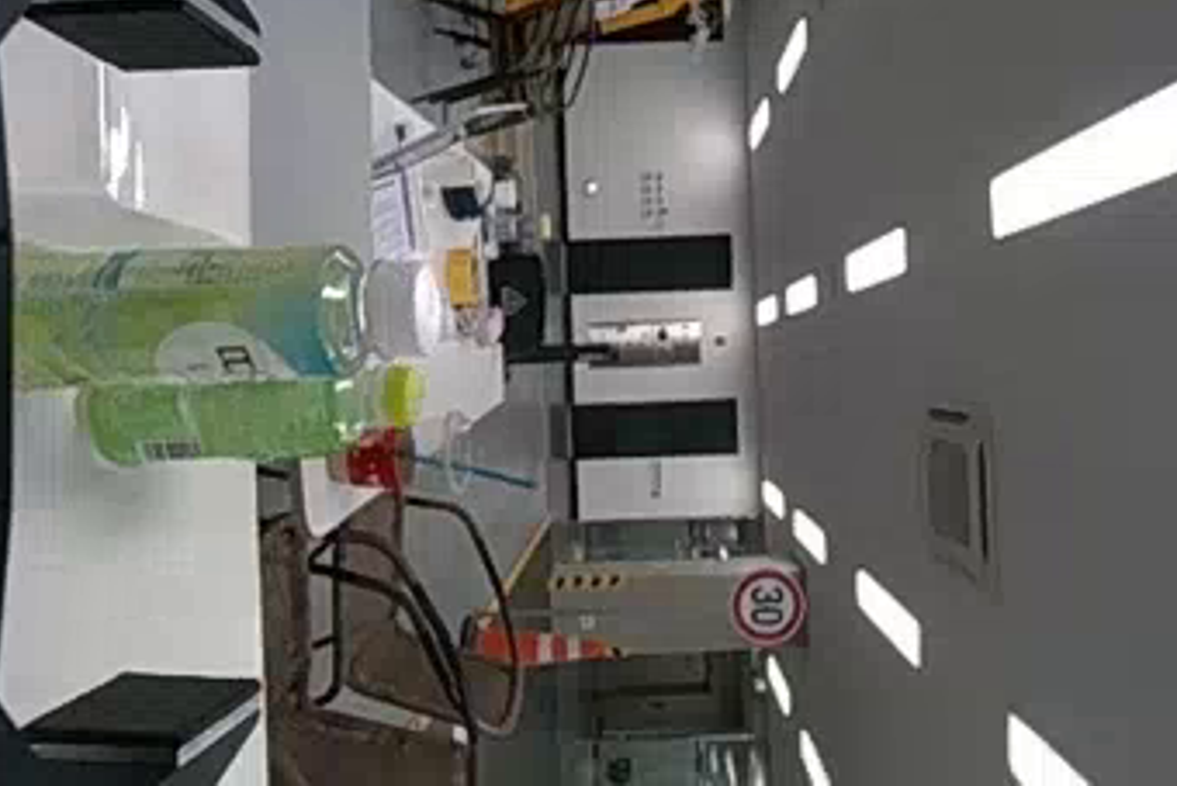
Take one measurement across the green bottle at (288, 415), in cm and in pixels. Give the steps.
Real span ≈ 15.3 cm
Edge pixels: (89, 429), (417, 406)
Span in pixels = √((417 − 89)² + (429 − 406)²) = 329 px
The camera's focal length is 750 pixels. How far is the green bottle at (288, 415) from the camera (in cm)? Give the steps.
Depth = focal length × real span ÷ span in pixels = 750 × 15.3 ÷ 329 = 34.9 cm
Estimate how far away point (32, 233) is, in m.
0.294
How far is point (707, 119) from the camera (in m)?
8.790
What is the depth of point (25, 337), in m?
0.287
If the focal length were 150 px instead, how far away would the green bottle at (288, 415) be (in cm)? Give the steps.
Depth = focal length × real span ÷ span in pixels = 150 × 15.3 ÷ 329 = 7.0 cm
